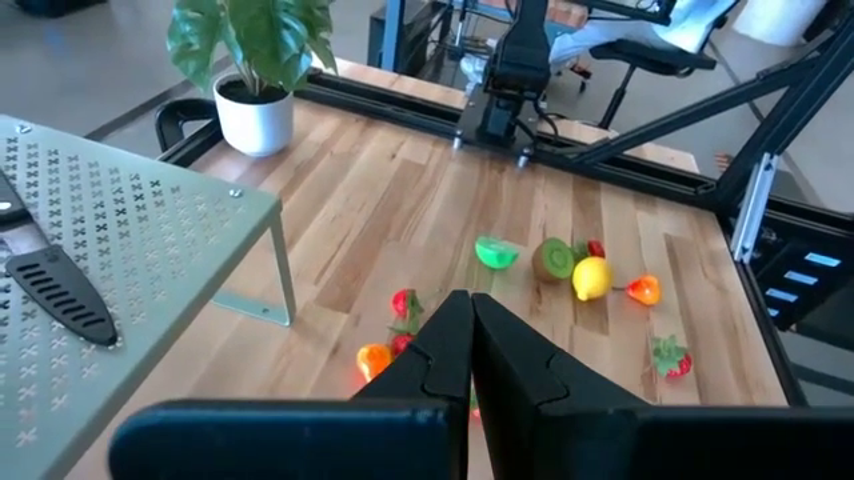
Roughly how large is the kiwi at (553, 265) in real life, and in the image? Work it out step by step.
Physical size: about 5.1 cm
Edge pixels: (553, 238), (553, 282)
Size in pixels = 282 - 238 = 44 px
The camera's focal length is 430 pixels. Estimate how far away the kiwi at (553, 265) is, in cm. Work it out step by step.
Depth = focal length * physical size / size in pixels = 430 * 5.1 / 44 = 49.8 cm
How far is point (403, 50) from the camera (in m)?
1.856
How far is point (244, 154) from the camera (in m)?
0.586
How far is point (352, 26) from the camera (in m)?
3.300
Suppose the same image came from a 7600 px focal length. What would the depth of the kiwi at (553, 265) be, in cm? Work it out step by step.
Depth = focal length * physical size / size in pixels = 7600 * 5.1 / 44 = 880.9 cm
